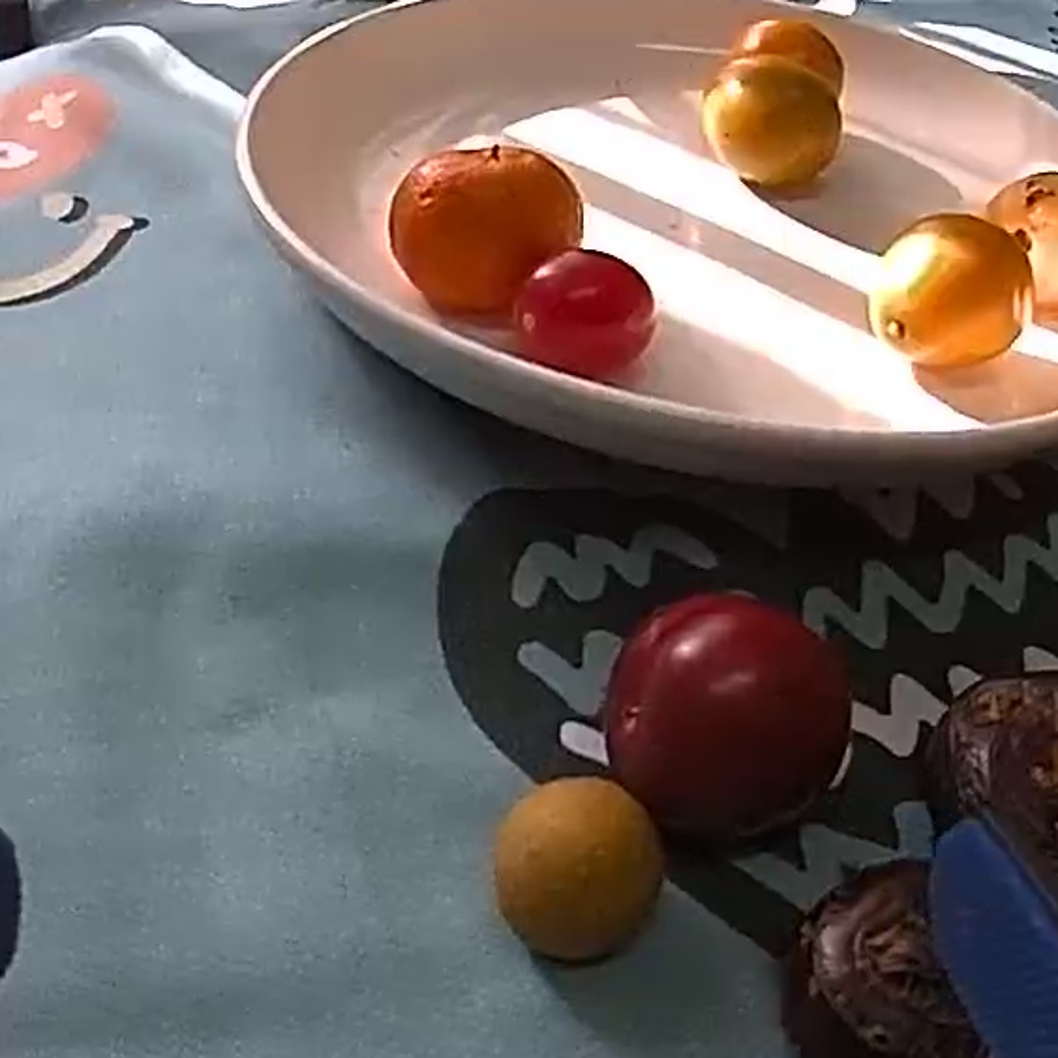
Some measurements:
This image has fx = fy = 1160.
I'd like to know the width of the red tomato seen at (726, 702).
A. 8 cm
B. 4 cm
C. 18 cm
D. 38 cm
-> B
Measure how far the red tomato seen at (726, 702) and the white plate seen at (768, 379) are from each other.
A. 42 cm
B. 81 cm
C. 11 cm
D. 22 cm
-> C
